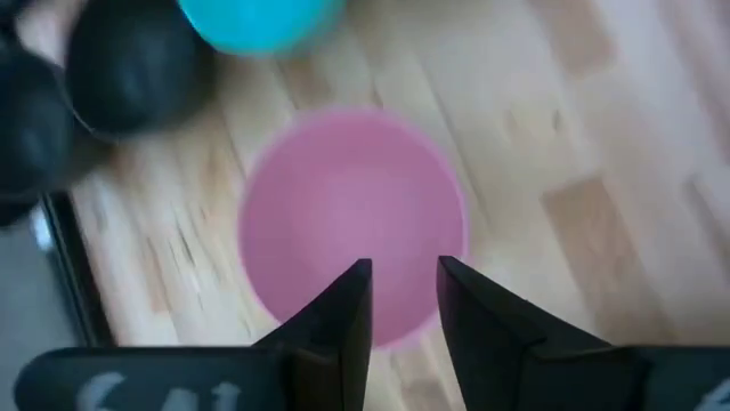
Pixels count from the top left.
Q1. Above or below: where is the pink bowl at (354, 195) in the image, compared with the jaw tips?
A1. above

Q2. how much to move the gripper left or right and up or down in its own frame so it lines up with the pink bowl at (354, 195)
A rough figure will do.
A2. left 2 cm; down 3 cm

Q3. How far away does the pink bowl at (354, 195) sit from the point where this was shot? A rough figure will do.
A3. 28 cm

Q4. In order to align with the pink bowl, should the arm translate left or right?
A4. left

